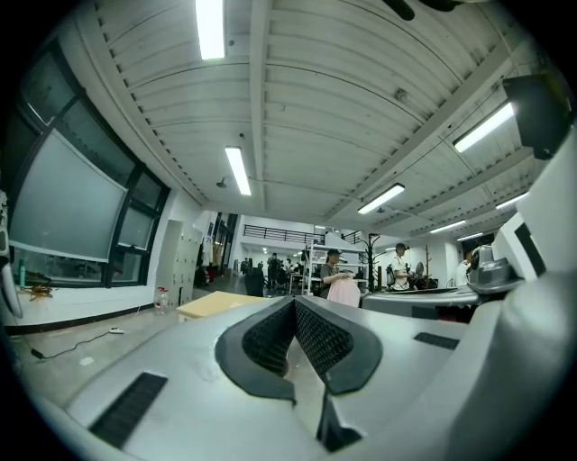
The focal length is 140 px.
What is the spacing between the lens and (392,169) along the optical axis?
5.362 ft

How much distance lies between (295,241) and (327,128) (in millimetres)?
4776

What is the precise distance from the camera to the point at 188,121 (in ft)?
4.122

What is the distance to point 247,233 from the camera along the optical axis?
5608 mm

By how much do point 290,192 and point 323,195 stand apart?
0.727 m

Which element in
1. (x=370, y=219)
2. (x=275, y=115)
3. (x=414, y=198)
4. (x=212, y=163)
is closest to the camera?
(x=275, y=115)

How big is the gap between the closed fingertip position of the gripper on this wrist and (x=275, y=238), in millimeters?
5687

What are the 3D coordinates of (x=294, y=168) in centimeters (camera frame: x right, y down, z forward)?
(3.3, -104.4, 221.1)

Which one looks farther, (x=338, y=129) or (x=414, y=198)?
(x=414, y=198)

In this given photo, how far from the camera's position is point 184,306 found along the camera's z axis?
0.930m

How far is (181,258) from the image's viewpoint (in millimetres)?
2316

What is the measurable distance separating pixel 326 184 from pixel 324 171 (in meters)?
0.372

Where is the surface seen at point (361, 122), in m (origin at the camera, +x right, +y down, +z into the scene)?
(0.800, -1.247, 1.229)

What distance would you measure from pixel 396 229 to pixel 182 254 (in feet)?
20.944

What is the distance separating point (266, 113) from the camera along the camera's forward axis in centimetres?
127.4

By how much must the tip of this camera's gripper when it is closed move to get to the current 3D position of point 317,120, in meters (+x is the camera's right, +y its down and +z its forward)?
(0.284, -1.323, 1.204)

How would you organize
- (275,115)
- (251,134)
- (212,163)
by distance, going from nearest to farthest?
(275,115) → (251,134) → (212,163)

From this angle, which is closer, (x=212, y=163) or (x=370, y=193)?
(x=212, y=163)

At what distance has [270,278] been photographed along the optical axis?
5.060 m

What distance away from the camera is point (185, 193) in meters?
2.684

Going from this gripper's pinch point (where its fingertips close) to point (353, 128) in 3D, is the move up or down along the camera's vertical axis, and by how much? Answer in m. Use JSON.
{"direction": "up", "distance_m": 1.276}

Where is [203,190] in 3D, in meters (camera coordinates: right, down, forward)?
(-2.284, -1.014, 3.069)

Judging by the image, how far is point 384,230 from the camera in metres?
4.308

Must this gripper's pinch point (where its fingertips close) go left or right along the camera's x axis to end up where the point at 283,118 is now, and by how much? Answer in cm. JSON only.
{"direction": "left", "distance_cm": 11.2}

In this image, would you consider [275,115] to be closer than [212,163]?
Yes

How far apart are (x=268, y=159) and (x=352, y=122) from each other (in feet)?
4.363

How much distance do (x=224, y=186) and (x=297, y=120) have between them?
1589mm
